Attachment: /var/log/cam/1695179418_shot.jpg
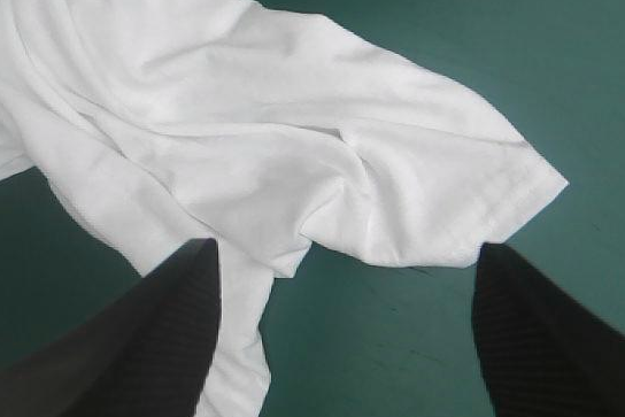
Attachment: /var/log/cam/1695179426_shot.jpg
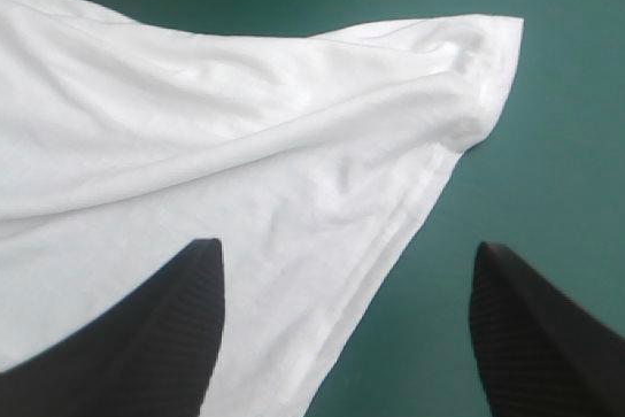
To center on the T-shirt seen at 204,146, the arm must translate left.
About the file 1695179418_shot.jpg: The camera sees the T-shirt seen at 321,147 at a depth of 32 cm.
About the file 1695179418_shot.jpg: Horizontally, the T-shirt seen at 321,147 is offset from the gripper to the left.
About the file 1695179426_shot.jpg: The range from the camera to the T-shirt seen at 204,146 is 36 cm.
